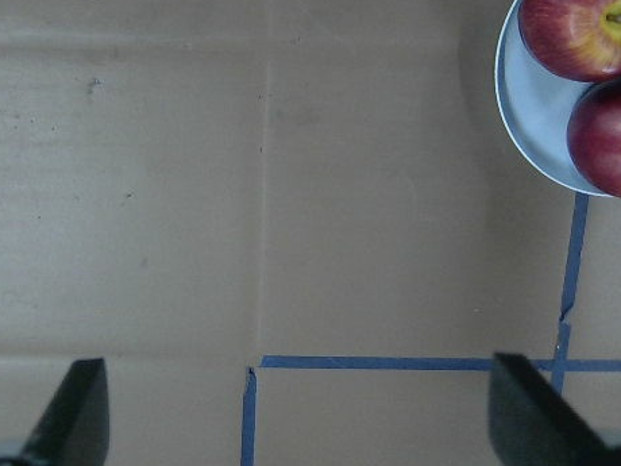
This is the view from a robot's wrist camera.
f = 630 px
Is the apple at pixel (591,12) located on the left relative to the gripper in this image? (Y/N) N
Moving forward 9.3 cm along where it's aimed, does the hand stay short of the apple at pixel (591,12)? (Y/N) Y
